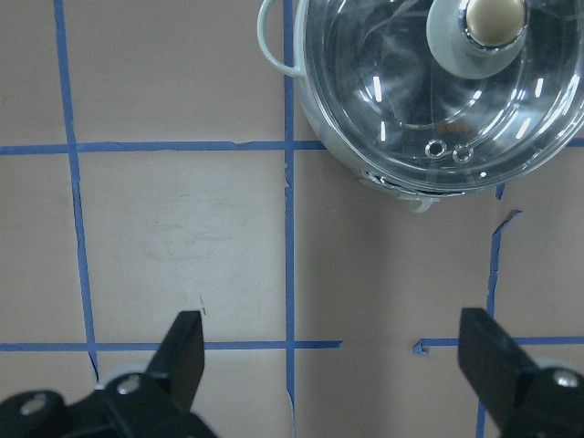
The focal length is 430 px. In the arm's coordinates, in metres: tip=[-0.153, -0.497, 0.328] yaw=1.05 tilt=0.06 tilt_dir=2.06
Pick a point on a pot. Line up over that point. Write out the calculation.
Pot: pixel (441, 98)
Spot straight below the gripper: (307, 207)
Gap right in the image ≈ 0.127 m
Gap up in the image ≈ 0.111 m
Image right, in the arm's axes = (cos(yaw), sin(yaw)) = (cos(1.05), sin(1.05)) = (0.498, 0.867)
Image up, in the arm's axes = (-sin(yaw), cos(yaw)) = (-0.867, 0.498)
Move = gap right × image right + gap up × image up = 0.127 × (0.498, 0.867) + 0.111 × (-0.867, 0.498) = (-0.033, 0.165) m
New position = tip + move = (-0.153, -0.497) + (-0.033, 0.165) = (-0.186, -0.332) m
Length of the move = √((-0.033)² + 0.165²) = 0.168 m
Lined up before moving (within 0.02 m)? 0.168 ≥ 0.02, so no
